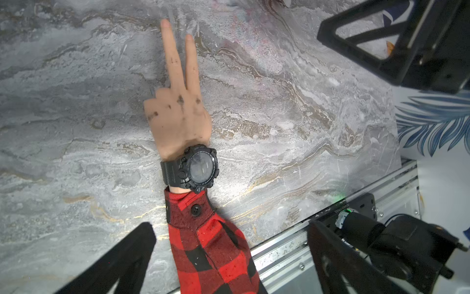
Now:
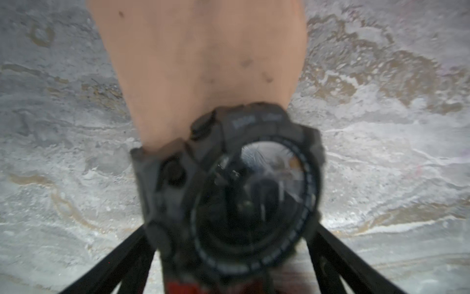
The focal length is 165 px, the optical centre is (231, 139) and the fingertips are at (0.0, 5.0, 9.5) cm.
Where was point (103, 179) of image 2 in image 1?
[124, 190]
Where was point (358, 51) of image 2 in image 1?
[231, 121]
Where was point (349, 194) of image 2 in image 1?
[240, 174]
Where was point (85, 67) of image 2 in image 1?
[119, 136]
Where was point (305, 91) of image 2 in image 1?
[216, 136]
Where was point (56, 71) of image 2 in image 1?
[103, 139]
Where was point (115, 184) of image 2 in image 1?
[131, 191]
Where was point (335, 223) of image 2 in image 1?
[239, 188]
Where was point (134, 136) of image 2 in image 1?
[143, 164]
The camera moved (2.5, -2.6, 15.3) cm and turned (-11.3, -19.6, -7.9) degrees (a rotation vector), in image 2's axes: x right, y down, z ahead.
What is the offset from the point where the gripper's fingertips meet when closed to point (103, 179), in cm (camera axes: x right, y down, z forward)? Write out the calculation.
Same point in image 1: (124, 190)
Lens distortion: small
With the camera's turn undone = (124, 190) rotated by (11.3, 19.6, 7.9) degrees = (191, 142)
Disparity in x = 191 - 103 = 88 px
Pixels from centre = 191 - 231 = -40 px
Depth = (focal length * move right - pixels from centre * move ahead) / disparity = (165 * 2.5 - (-40) * 15.3) / 88 = (412.5 - (-612)) / 88 = 1024.5 / 88 = 11.6 cm
Right of the camera = (x - centre x) * depth / focal length = (103 - 231) * 11.6 / 165 = -9.0 cm
Down from the camera = (y - centre y) * depth / focal length = (179 - 139) * 11.6 / 165 = 2.8 cm
From the fingertips = (right, down, depth) - fingertips = (-9.0, 2.8, 11.6) - (0.0, 5.0, 9.5) = (-9.0, -2.2, 2.1) cm
If I closed now, would that point be between the fingertips? no
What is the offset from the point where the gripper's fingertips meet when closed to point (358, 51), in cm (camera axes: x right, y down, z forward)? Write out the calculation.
Same point in image 1: (231, 121)
Lens distortion: small
With the camera's turn undone = (231, 121) rotated by (11.3, 19.6, 7.9) degrees = (296, 89)
Disparity in x = 296 - 358 = -62 px
Pixels from centre = 296 - 231 = 65 px
Depth = (focal length * move right - pixels from centre * move ahead) / disparity = (165 * 2.5 - 65 * 15.3) / (-62) = (412.5 - 994.5) / (-62) = -582 / (-62) = 9.4 cm
Right of the camera ~ 7.3 cm
Down from the camera ~ -4.7 cm
From the fingertips = (right, down, depth) - fingertips = (7.3, -4.7, 9.4) - (0.0, 5.0, 9.5) = (7.3, -9.7, -0.1) cm
If I closed now, would that point be between the fingertips? no
